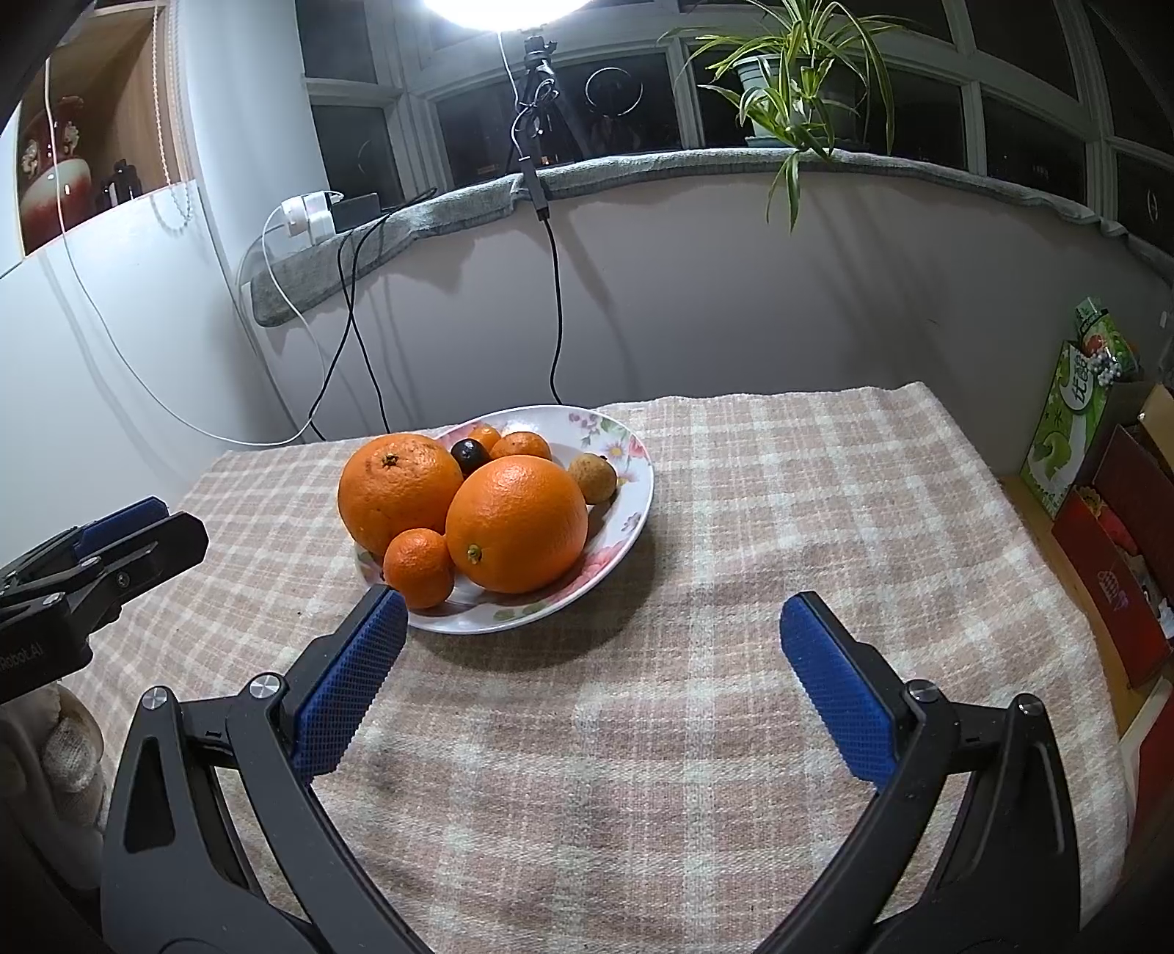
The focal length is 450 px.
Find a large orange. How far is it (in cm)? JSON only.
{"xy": [515, 531], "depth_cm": 19.3}
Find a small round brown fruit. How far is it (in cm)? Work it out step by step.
Position in the image: (593, 472)
Endpoints: (581, 453), (608, 499)
Apparent size = sqrt((608 - 581)^2 + (499 - 453)^2) = 53 px
Actual size: about 3.0 cm
Depth = focal length * actual size / apparent size = 450 * 3.0 / 53 = 25.5 cm
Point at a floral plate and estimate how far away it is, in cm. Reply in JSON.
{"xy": [572, 432], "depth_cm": 30.6}
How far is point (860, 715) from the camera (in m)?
0.065
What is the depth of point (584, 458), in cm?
25.6
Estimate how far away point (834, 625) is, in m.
0.088
